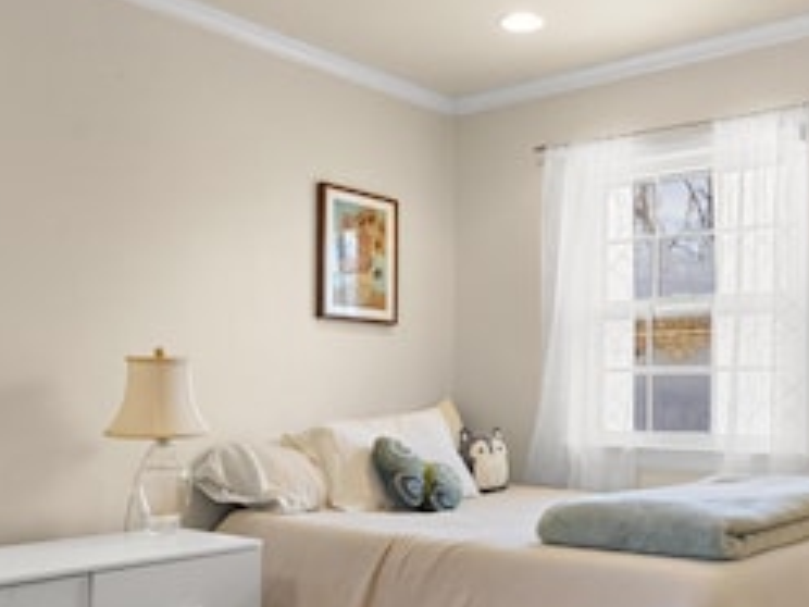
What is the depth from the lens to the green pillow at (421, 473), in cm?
341.8
